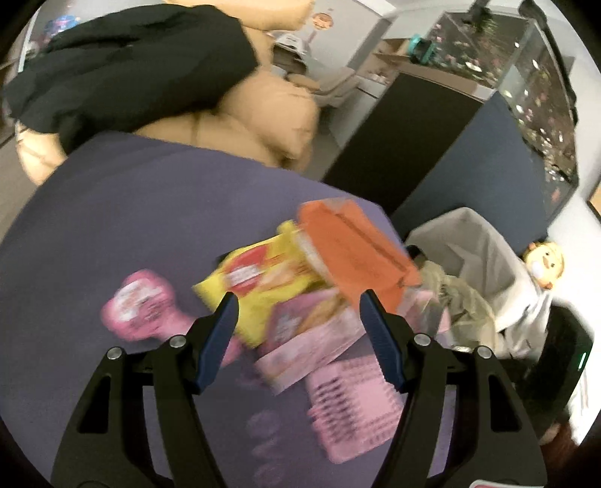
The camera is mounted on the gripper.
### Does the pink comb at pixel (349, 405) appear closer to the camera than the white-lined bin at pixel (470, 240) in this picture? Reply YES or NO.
YES

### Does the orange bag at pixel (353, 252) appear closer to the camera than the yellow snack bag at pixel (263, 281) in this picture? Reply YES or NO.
NO

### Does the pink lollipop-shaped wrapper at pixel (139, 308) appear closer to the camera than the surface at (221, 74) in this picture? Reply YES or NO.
YES

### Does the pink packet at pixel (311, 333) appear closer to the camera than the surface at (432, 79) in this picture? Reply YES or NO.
YES

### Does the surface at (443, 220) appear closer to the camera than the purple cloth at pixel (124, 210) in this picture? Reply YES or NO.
NO

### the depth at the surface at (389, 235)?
about 37.5 cm

